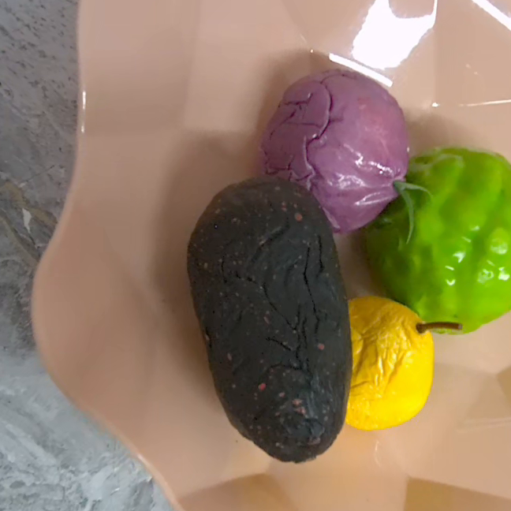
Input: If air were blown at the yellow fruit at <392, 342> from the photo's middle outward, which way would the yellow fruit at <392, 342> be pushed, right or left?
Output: Right
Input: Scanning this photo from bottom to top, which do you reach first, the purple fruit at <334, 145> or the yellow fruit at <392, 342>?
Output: The yellow fruit
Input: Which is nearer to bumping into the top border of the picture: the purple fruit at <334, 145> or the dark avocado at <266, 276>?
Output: The purple fruit
